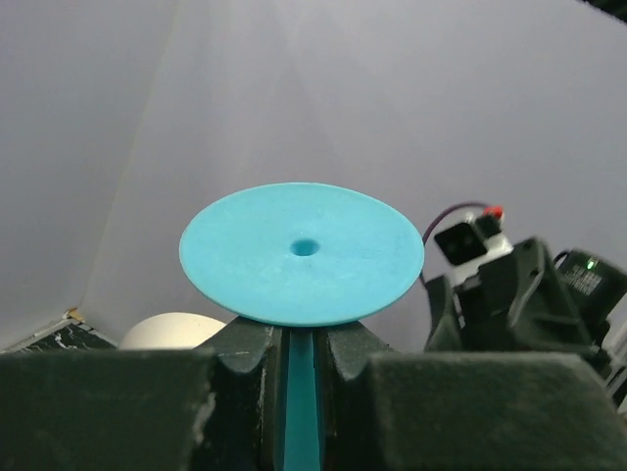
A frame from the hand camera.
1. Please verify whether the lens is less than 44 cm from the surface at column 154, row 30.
no
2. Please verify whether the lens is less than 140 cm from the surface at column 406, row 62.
yes
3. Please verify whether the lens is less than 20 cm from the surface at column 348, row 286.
yes
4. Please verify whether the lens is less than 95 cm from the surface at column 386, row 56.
yes
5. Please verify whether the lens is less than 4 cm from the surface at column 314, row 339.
no
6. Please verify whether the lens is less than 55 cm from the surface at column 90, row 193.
no
